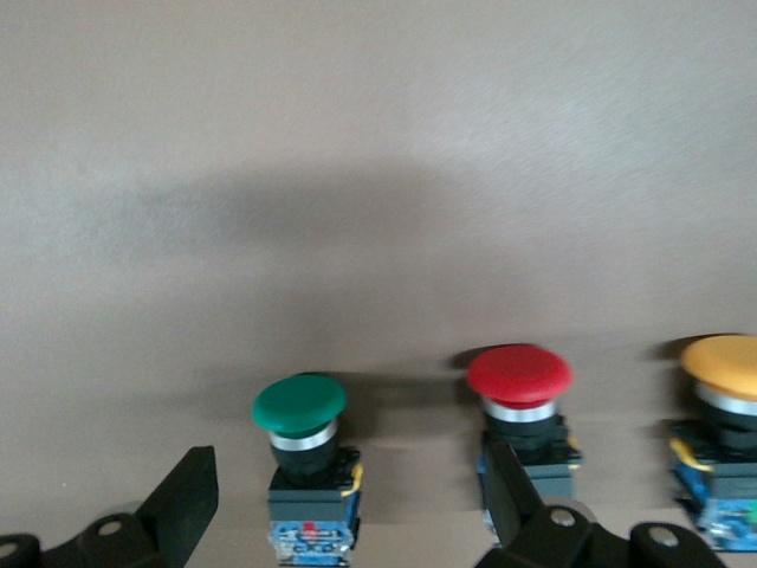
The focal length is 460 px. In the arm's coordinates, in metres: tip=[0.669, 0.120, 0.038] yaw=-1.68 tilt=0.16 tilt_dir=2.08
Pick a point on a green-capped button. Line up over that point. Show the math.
Green-capped button: pixel (301, 405)
Spot straight below the gripper: (368, 399)
Error right in the picture ≈ -0.025 m
Error up in the picture ≈ 0.007 m
Picture right, in the arm's axes = (cos(yaw), sin(yaw)) = (cos(-1.68), sin(-1.68)) = (-0.109, -0.994)
Picture up, in the arm's axes = (-sin(yaw), cos(yaw)) = (0.994, -0.109)
Move = error right × picture right + error up × picture up = -0.025 × (-0.109, -0.994) + 0.007 × (0.994, -0.109) = (0.010, 0.024) m
New position = tip + move = (0.669, 0.120) + (0.010, 0.024) = (0.679, 0.144) m
Length of the move = √(0.010² + 0.024²) = 0.026 m
Lined up to begin with (within 0.02 m)? 0.026 ≥ 0.02, so no
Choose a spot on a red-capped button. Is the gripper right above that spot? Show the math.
Red-capped button: pixel (518, 376)
Spot straight below the gripper: (368, 399)
Error right in the picture ≈ 0.060 m
Error up in the picture ≈ 0.024 m
Picture right, in the arm's axes = (cos(yaw), sin(yaw)) = (cos(-1.68), sin(-1.68)) = (-0.109, -0.994)
Picture up, in the arm's axes = (-sin(yaw), cos(yaw)) = (0.994, -0.109)
Move = error right × picture right + error up × picture up = 0.060 × (-0.109, -0.994) + 0.024 × (0.994, -0.109) = (0.017, -0.062) m
New position = tip + move = (0.669, 0.120) + (0.017, -0.062) = (0.686, 0.058) m
Length of the move = √(0.017² + (-0.062)²) = 0.064 m
Lined up (within 0.02 m)? 0.064 ≥ 0.02, so no
